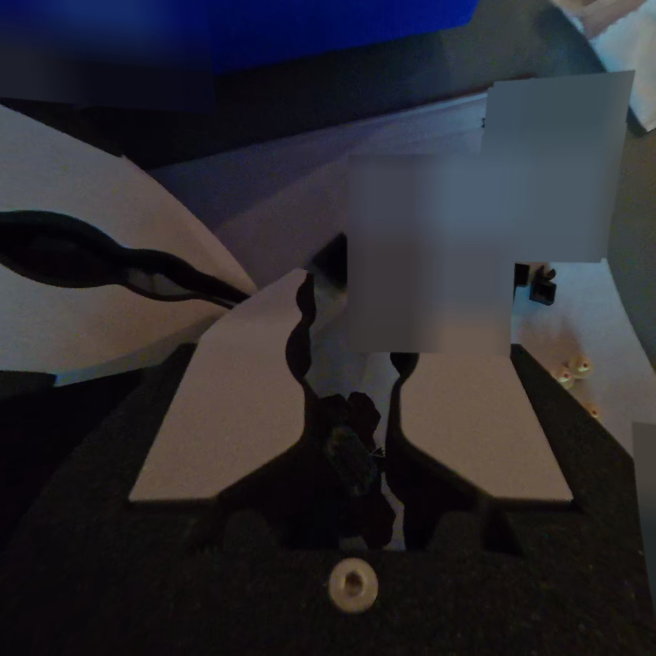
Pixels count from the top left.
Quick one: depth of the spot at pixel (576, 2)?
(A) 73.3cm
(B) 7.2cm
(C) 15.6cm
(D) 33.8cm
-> (C)
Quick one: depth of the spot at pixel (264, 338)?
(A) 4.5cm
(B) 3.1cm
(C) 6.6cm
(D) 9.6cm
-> (D)
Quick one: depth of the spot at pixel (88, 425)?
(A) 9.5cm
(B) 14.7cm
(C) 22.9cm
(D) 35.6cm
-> (B)
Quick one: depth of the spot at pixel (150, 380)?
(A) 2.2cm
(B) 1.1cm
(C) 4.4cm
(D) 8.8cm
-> (D)
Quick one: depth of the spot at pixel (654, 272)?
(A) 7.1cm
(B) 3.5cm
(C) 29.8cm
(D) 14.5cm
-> (D)
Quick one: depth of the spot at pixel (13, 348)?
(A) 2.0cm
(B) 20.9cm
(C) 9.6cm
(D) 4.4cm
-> (C)
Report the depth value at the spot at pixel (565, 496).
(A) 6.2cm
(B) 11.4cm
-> (A)
